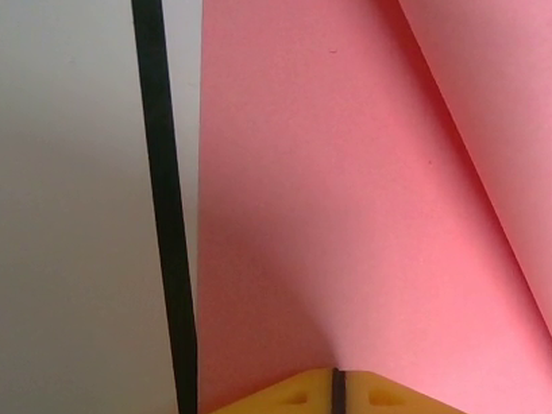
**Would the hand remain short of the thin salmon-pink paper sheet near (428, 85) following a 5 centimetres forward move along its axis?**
No.

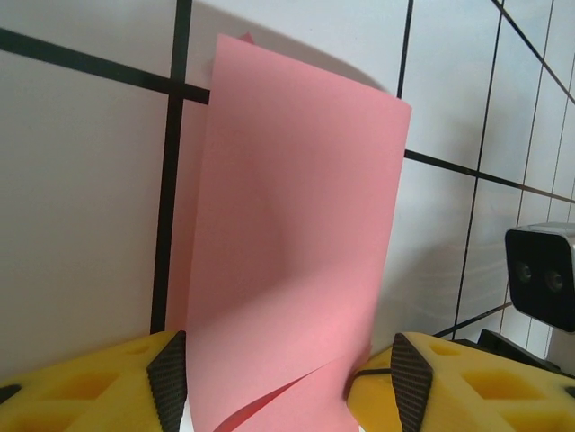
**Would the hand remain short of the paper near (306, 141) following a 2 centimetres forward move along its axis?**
Yes.

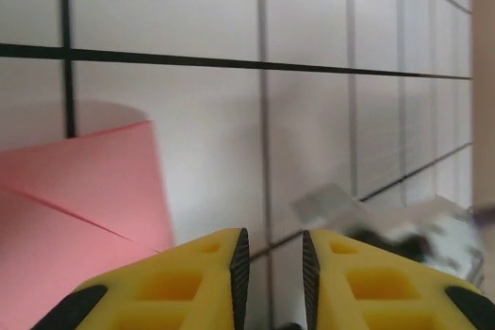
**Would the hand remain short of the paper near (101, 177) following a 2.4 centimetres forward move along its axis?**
Yes.

